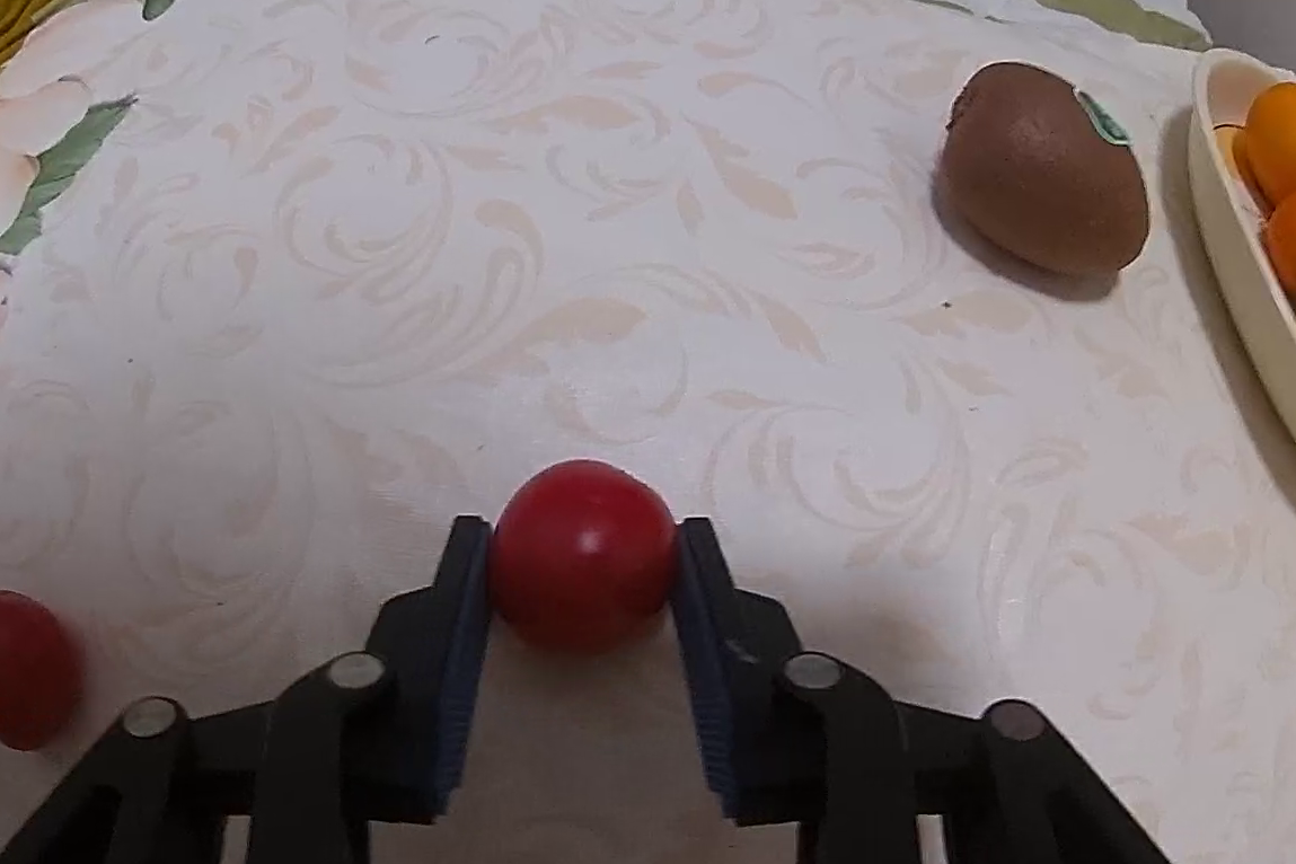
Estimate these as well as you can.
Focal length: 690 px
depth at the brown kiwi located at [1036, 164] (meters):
0.127
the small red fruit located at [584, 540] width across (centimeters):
3.0
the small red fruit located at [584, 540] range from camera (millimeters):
104
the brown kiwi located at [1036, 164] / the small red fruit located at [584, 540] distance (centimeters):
12.8
